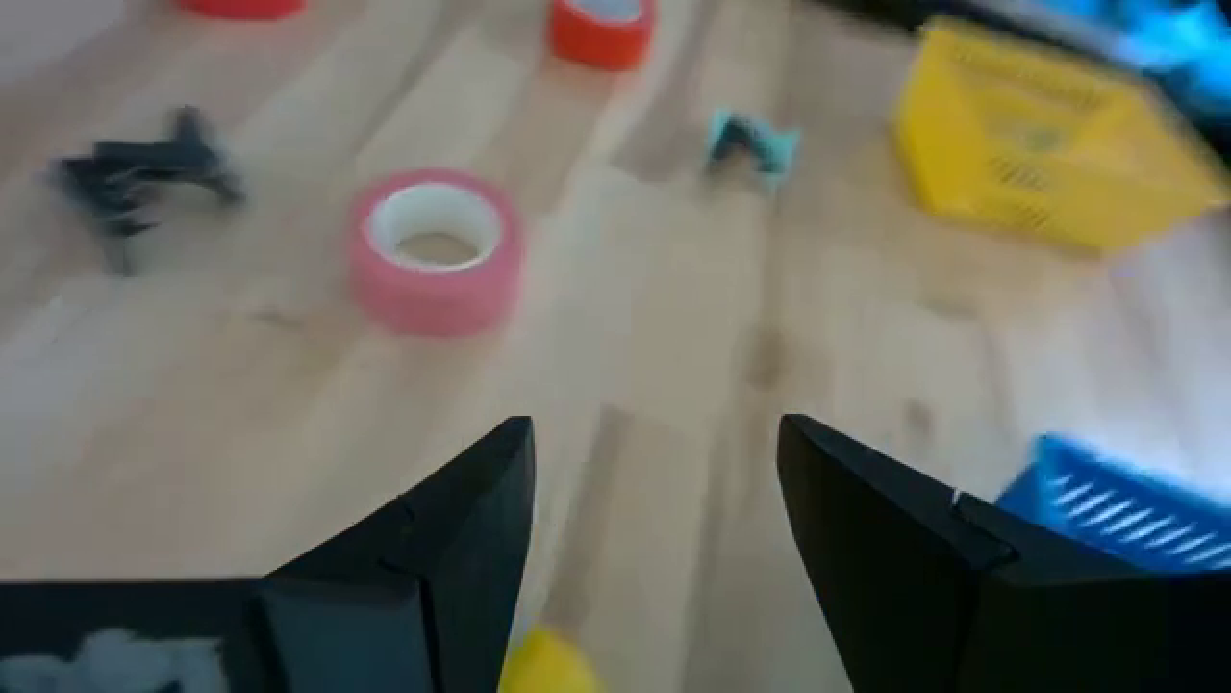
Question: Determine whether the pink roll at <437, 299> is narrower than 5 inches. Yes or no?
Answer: yes

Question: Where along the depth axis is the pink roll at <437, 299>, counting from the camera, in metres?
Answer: 0.21

